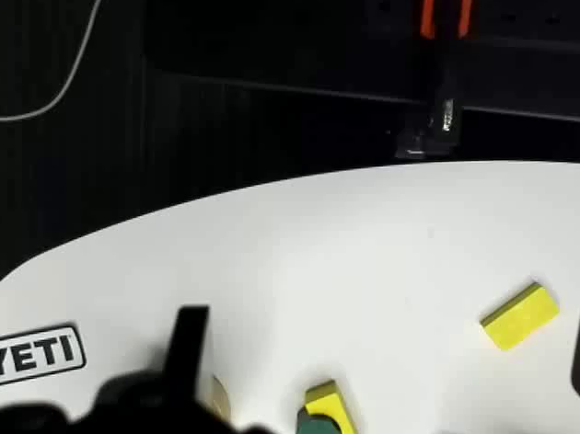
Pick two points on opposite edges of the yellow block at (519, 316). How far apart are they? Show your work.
True size ≈ 6.3 cm
Opposite edges: (490, 338), (550, 294)
Size in the image = √((550 - 490)² + (338 - 294)²) = 74 px
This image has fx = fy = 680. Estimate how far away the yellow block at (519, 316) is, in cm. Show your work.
Depth = focal length × true size / size in the image = 680 × 6.3 / 74 = 57.9 cm
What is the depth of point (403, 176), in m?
0.58
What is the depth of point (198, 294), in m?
0.61
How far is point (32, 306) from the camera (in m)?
0.62
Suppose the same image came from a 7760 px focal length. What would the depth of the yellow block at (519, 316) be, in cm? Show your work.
Depth = focal length × true size / size in the image = 7760 × 6.3 / 74 = 660.6 cm
